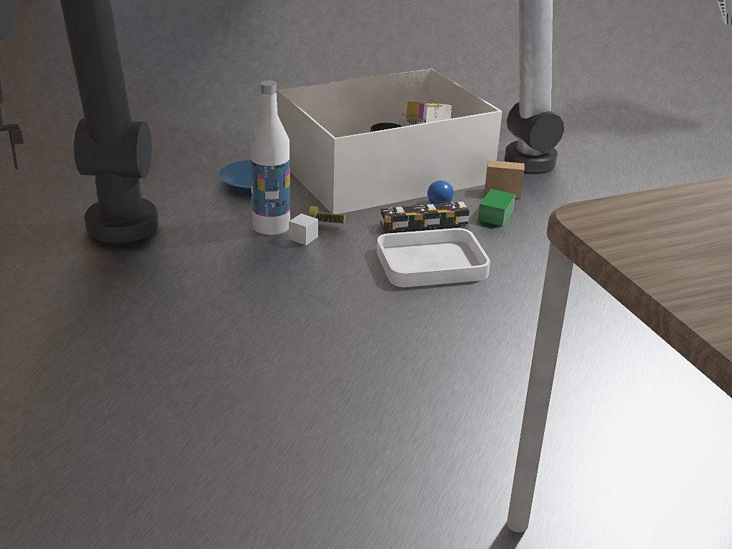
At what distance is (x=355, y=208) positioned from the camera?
1967 mm

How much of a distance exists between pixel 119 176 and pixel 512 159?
898mm

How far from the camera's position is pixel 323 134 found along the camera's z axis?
190.6 centimetres

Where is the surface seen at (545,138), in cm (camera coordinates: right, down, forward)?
(40.6, -30.9, 212.6)

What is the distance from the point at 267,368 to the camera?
1.49m

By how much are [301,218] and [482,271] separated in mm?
375

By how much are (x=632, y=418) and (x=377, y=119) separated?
3.549ft

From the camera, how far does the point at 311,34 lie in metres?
3.01

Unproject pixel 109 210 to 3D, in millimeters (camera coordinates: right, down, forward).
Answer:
(-495, -124, 1811)

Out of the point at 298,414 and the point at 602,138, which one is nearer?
the point at 298,414

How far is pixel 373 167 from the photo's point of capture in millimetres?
1938

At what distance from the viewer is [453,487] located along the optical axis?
127.6 cm

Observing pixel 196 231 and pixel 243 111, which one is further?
pixel 243 111

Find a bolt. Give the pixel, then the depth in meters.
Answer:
(326, 216), 1.890 meters

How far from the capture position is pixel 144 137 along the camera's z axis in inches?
70.17

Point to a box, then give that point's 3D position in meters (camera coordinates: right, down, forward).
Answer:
(505, 177), at (0.300, -0.209, 2.023)

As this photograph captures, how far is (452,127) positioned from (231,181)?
0.49 metres

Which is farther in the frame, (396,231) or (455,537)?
(396,231)

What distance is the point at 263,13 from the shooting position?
320.4 cm
